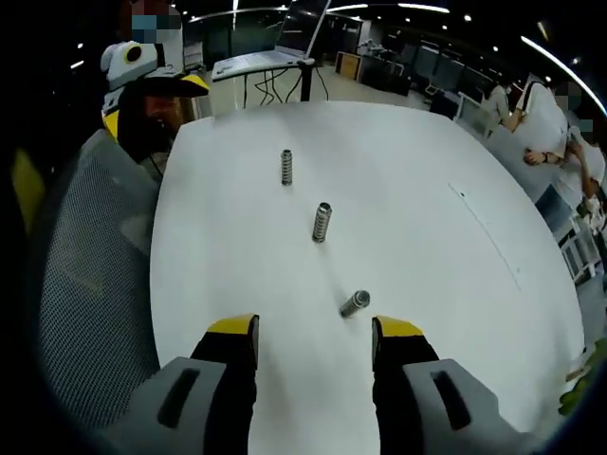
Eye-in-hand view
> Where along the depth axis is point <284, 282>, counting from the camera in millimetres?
217 millimeters
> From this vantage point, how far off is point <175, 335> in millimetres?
162 millimeters
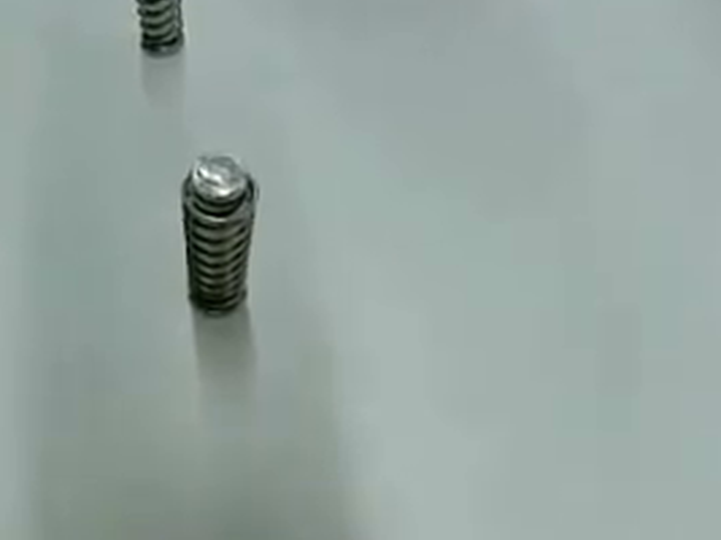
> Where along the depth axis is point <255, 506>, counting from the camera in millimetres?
139 millimeters
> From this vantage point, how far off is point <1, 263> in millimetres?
151 millimeters
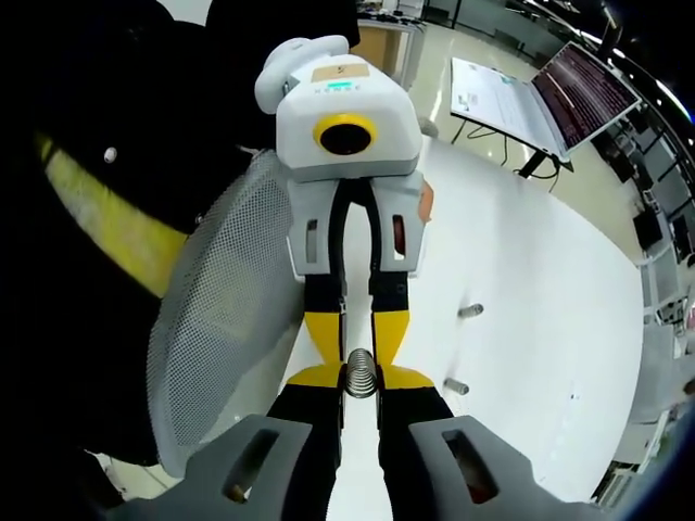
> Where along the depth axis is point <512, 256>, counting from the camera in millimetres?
362 millimeters
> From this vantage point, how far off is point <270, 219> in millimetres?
269 millimeters
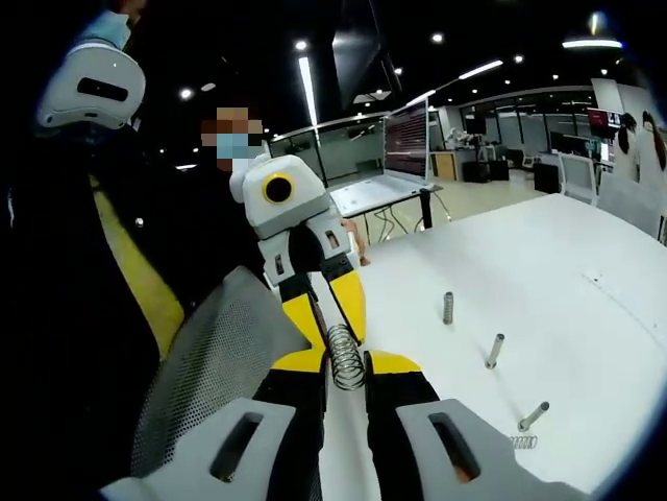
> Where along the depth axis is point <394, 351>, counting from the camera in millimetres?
300 millimeters
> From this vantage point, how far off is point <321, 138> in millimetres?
5406 millimeters
